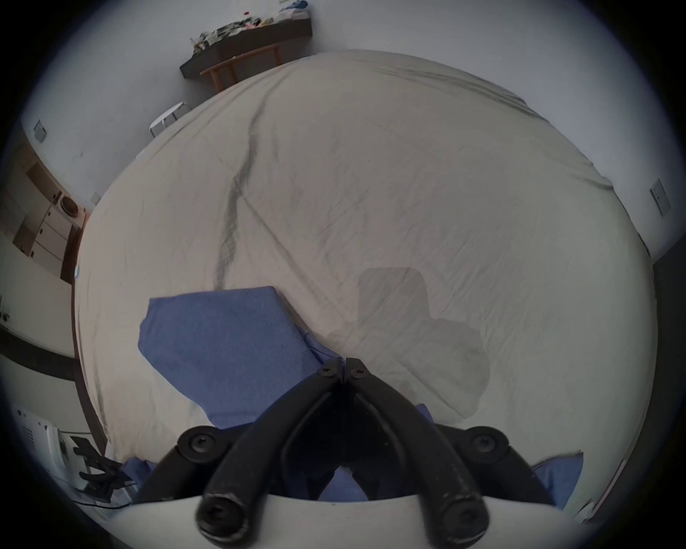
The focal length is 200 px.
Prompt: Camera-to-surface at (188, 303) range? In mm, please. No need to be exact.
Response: 155 millimeters

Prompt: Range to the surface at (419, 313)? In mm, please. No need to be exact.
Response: 149 millimeters

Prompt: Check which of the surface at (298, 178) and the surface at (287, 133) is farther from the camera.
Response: the surface at (287, 133)

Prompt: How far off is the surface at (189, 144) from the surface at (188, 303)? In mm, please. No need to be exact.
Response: 391 millimeters

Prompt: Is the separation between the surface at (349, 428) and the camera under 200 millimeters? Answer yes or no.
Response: yes

